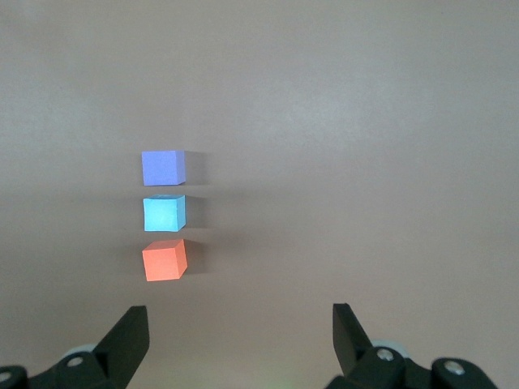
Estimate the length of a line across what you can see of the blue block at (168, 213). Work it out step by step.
Physical size: about 7.2 cm
Edges: (144, 213), (185, 213)
Size in the image = 185 - 144 = 41 px
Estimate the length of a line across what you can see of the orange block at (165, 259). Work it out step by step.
Physical size: about 7.7 cm
Edges: (144, 261), (186, 258)
Size in the image = sqrt((186 - 144)^2 + (261 - 258)^2) = 42 px
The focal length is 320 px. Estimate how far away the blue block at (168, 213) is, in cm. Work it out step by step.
Depth = focal length * physical size / size in the image = 320 * 7.2 / 41 = 56.2 cm
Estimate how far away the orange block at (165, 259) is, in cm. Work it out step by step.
Depth = focal length * physical size / size in the image = 320 * 7.7 / 42 = 58.7 cm
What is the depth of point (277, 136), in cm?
59.5
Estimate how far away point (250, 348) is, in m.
0.666
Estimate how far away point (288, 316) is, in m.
0.653
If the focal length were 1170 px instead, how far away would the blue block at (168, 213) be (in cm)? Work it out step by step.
Depth = focal length * physical size / size in the image = 1170 * 7.2 / 41 = 205.5 cm
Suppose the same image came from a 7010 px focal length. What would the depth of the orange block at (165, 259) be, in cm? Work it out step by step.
Depth = focal length * physical size / size in the image = 7010 * 7.7 / 42 = 1285.2 cm
